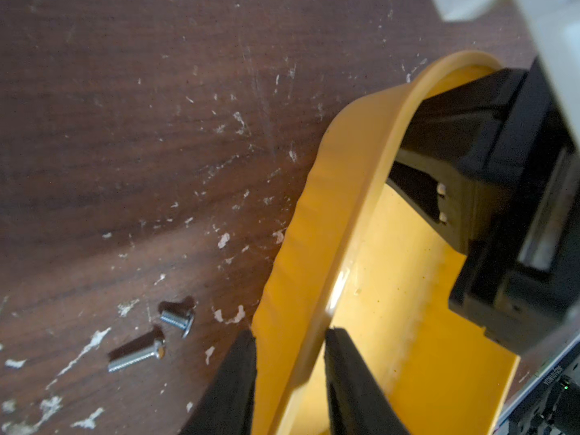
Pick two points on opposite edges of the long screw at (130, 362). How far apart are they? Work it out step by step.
Physical size: about 2.6 cm
Edges: (111, 372), (163, 346)
Apparent size = sqrt((163 - 111)^2 + (372 - 346)^2) = 58 px
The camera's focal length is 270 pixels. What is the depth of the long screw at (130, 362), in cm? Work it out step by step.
Distance = focal length * physical size / apparent size = 270 * 2.6 / 58 = 12.1 cm
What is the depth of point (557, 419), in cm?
36.4
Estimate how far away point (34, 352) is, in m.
0.112
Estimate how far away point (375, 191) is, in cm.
9.5
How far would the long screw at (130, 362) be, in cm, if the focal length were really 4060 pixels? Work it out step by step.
Distance = focal length * physical size / apparent size = 4060 * 2.6 / 58 = 182.0 cm
